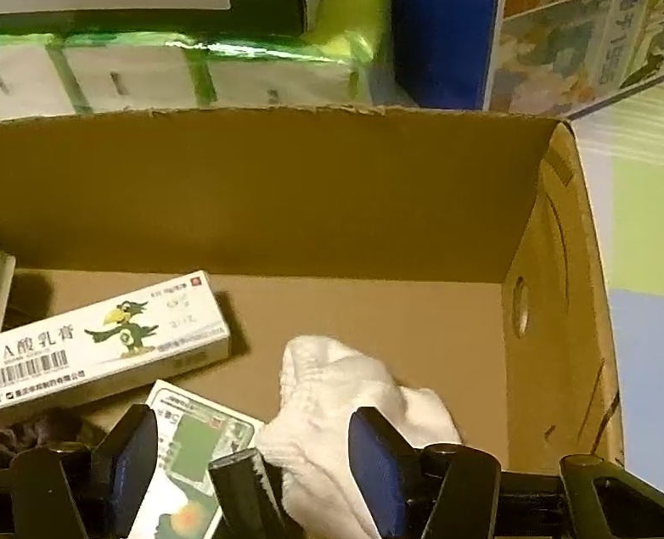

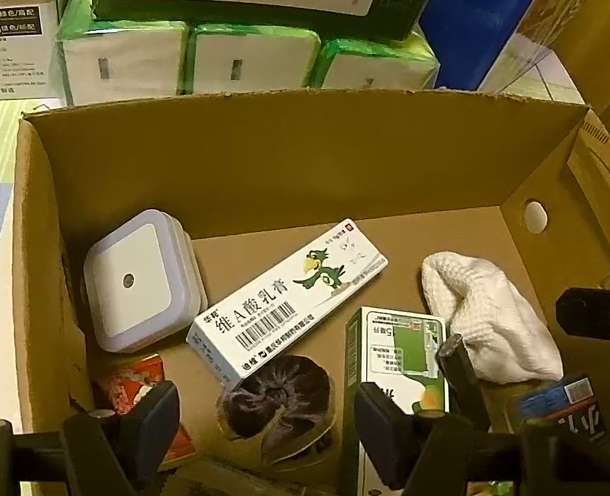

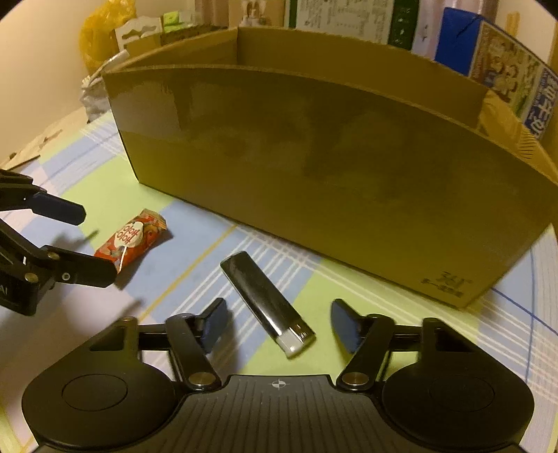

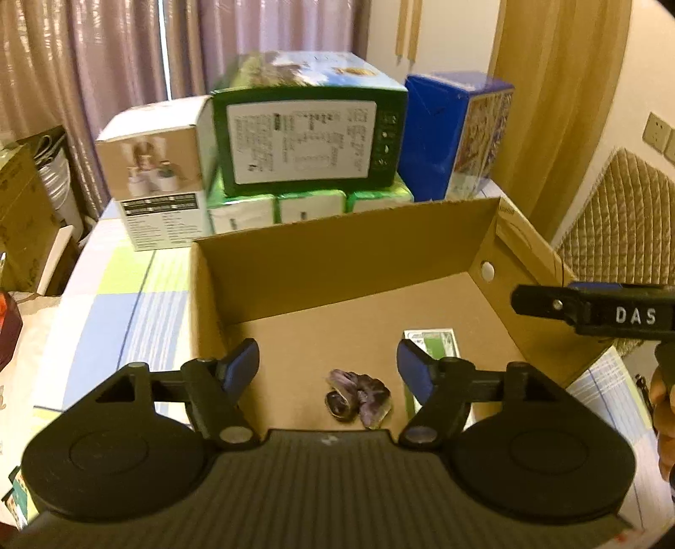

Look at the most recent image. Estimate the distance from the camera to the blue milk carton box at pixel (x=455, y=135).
35.1 cm

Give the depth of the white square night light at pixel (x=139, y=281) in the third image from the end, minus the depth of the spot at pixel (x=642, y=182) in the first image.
-12.1 cm

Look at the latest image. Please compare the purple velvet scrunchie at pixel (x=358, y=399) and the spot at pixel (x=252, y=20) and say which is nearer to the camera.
the purple velvet scrunchie at pixel (x=358, y=399)

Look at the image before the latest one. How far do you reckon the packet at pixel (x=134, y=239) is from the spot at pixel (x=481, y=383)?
21.7 cm

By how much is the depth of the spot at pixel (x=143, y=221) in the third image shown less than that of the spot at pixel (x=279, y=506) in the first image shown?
6.5 cm

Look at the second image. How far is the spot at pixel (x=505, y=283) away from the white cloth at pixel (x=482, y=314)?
3.3 cm

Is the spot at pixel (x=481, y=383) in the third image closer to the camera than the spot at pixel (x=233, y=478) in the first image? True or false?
true

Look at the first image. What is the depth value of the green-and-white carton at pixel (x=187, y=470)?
26.1 cm

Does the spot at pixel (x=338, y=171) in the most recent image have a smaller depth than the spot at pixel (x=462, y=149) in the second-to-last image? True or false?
false

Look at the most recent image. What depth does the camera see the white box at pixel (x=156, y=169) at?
32.4 cm

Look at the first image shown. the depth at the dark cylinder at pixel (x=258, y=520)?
24.9 cm

